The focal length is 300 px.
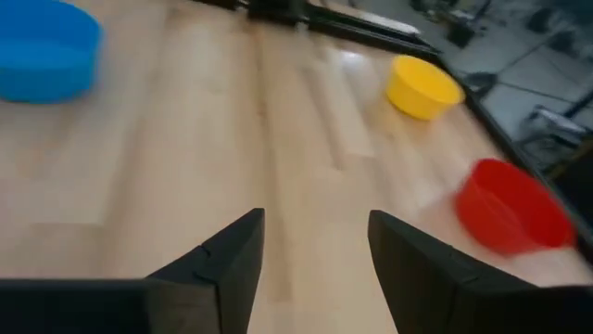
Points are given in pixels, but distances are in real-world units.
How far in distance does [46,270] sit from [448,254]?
0.236m

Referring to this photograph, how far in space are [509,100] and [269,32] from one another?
338.3cm

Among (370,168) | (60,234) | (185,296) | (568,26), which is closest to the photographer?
(185,296)

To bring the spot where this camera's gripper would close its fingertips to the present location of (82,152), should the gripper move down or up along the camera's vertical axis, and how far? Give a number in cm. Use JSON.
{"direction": "up", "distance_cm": 3.2}

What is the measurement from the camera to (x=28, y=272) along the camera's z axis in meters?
0.188

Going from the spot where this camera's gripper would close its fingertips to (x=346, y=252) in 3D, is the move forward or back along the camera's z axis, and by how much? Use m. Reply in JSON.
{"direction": "forward", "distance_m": 0.162}

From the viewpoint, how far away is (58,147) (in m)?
0.250

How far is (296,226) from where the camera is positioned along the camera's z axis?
27.2cm

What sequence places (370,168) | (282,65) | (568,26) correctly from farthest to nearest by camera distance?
1. (568,26)
2. (282,65)
3. (370,168)

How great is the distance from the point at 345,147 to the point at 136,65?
26.4 centimetres

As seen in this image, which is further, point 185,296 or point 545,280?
point 545,280

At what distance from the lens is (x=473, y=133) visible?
19.56 inches

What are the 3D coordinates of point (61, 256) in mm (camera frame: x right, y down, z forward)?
(-156, 59, 200)

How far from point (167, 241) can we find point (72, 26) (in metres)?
0.247

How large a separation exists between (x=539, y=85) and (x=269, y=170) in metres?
4.540

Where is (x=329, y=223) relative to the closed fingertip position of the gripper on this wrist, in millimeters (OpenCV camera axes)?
(23, 33, 177)

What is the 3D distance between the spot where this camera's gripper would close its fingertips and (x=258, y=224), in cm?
2.7

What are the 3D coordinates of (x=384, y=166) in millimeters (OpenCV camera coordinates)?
(110, -2, 366)

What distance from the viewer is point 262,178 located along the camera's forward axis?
29.6 cm

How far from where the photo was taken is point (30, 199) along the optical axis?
0.711ft

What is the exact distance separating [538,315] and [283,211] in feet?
0.795

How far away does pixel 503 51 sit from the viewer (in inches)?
158.57

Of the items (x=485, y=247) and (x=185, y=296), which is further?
(x=485, y=247)

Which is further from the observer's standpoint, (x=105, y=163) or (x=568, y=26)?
(x=568, y=26)

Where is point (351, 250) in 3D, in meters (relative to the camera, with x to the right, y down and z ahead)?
(0.053, 0.074, 0.274)

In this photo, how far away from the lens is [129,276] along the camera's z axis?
0.672ft

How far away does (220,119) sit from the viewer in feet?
1.088
